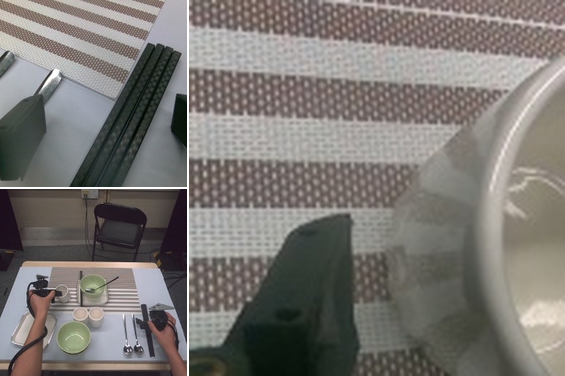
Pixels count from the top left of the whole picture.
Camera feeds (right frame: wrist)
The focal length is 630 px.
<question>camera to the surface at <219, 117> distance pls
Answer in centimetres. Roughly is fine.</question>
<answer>15</answer>
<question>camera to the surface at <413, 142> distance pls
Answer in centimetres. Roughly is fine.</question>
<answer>16</answer>
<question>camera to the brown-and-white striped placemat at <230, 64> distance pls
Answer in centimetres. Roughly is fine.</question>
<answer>15</answer>
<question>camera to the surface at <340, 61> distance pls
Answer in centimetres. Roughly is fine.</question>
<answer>16</answer>
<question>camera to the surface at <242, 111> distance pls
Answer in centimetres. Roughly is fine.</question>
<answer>15</answer>
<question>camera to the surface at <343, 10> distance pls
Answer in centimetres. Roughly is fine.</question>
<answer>17</answer>
